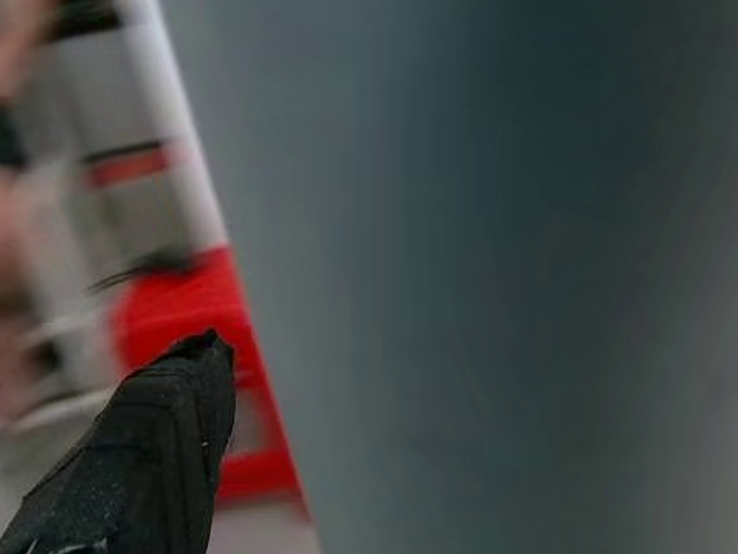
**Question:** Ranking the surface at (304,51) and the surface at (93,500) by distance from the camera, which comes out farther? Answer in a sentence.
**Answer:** As for the surface at (304,51) and the surface at (93,500), the farther away is the surface at (93,500).

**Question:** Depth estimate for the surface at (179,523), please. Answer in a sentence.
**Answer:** The surface at (179,523) lies at roughly 7.3 cm from the camera.

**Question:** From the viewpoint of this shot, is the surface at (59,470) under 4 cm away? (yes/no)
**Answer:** no

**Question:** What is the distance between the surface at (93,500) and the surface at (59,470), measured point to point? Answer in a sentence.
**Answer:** The 3D distance between the surface at (93,500) and the surface at (59,470) comes to 0.9 cm.

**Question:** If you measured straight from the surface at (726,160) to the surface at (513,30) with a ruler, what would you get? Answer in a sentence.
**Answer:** The actual distance between the surface at (726,160) and the surface at (513,30) is close to 1.6 cm.

